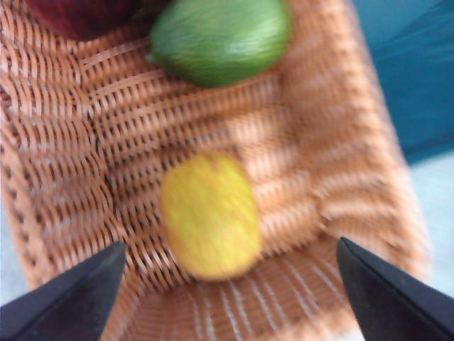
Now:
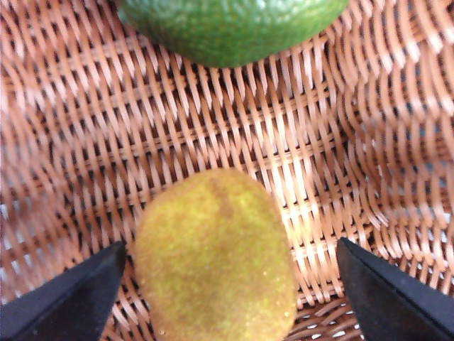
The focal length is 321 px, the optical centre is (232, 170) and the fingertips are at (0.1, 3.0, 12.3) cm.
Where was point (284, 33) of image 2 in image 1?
[249, 67]
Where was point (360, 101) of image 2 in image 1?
[305, 109]
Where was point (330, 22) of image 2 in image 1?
[277, 61]
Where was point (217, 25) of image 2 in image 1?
[208, 63]
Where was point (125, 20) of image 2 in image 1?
[152, 59]
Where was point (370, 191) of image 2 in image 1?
[314, 172]
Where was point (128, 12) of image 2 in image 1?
[155, 55]
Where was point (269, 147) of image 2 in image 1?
[246, 143]
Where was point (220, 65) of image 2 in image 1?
[211, 87]
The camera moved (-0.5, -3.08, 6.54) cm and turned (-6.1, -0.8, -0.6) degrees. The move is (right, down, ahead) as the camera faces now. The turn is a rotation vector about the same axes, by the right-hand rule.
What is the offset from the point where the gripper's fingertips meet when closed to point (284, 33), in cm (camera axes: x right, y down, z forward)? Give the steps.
Same point in image 1: (249, 67)
Lens distortion: small
Corrected for the turn = (249, 67) rotated by (6.1, 0.8, 0.6) degrees = (256, 28)
Shift in x = 256 - 284 = -28 px
Pixels from centre = 256 - 232 = 24 px
Depth = (focal length * move right - pixels from centre * move ahead) / shift = (321 * (-0.5) - 24 * 6.54) / (-28) = (-160.5 - 156.96) / (-28) = -317.46 / (-28) = 11.3 cm
Right of the camera = (x - centre x) * depth / focal length = (284 - 232) * 11.3 / 321 = 1.8 cm
Down from the camera = (y - centre y) * depth / focal length = (33 - 170) * 11.3 / 321 = -4.8 cm
Offset = (right, down, depth) - fingertips = (1.8, -4.8, 11.3) - (0.1, 3.0, 12.3) = (1.7, -7.8, -1.0) cm
If I closed now, would that point be between the fingertips? no
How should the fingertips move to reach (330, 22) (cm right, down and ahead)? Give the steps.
Same point in image 1: (277, 61)
Lens distortion: small
Corrected for the turn = (277, 61) rotated by (6.1, 0.8, 0.6) degrees = (285, 22)
Shift in x = 285 - 330 = -45 px
Pixels from centre = 285 - 232 = 53 px
Depth = (focal length * move right - pixels from centre * move ahead) / shift = (321 * (-0.5) - 53 * 6.54) / (-45) = (-160.5 - 346.62) / (-45) = -507.12 / (-45) = 11.3 cm
Right of the camera = (x - centre x) * depth / focal length = (330 - 232) * 11.3 / 321 = 3.4 cm
Down from the camera = (y - centre y) * depth / focal length = (22 - 170) * 11.3 / 321 = -5.2 cm
Offset = (right, down, depth) - fingertips = (3.4, -5.2, 11.3) - (0.1, 3.0, 12.3) = (3.3, -8.2, -1.0) cm
If I closed now, would that point be between the fingertips? no
